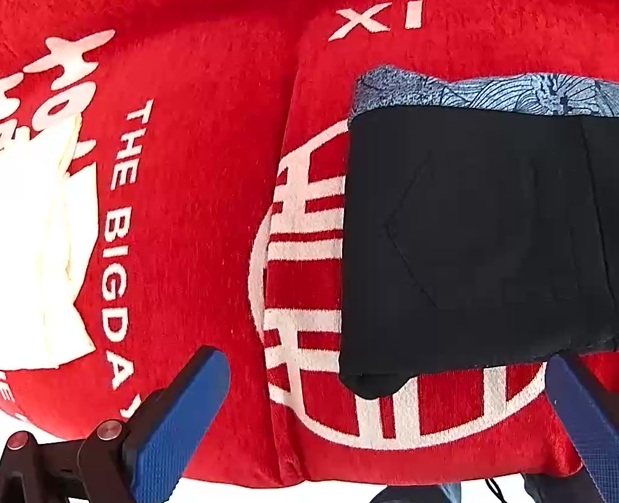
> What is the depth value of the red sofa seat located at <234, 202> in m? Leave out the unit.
0.370
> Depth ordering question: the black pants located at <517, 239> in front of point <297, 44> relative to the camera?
yep
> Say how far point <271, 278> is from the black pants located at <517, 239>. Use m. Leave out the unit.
0.212
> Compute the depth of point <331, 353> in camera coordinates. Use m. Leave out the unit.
0.314
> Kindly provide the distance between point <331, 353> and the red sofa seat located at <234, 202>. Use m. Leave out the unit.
0.172
